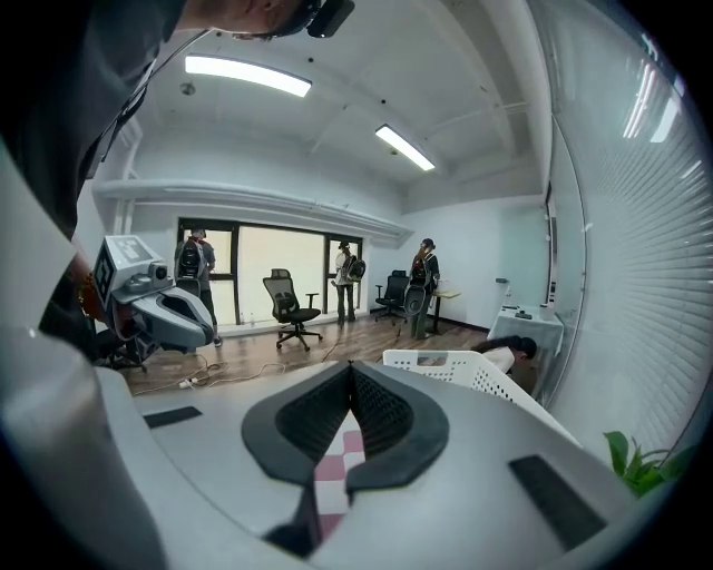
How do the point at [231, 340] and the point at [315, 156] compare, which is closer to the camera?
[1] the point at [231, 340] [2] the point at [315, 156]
1
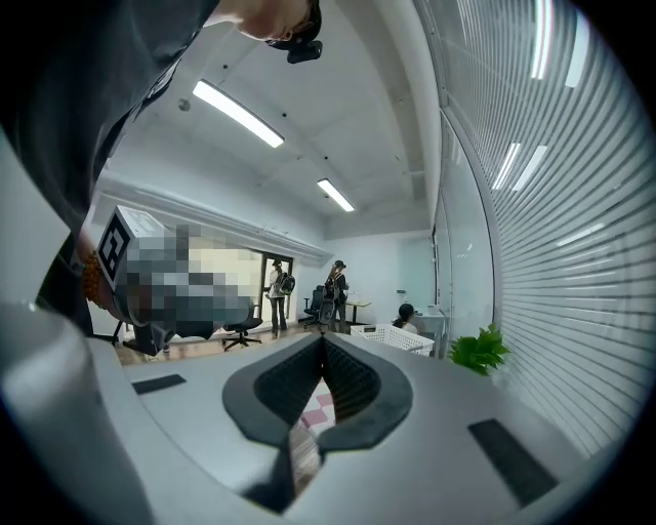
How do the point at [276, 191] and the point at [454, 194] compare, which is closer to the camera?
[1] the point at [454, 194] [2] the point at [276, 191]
1
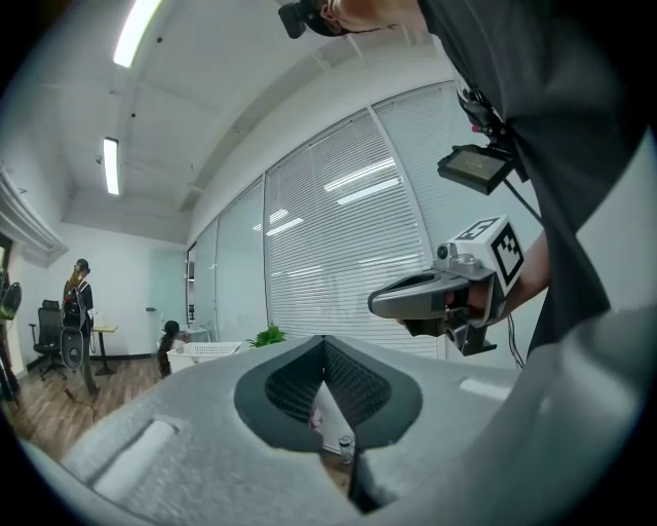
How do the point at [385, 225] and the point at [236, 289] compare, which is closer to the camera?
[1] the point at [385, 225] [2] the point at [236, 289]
1
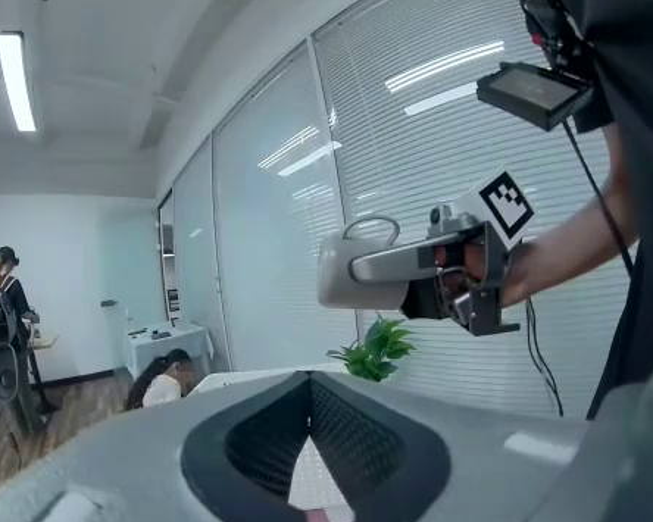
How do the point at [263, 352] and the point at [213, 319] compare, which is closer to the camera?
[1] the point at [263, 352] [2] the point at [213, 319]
1
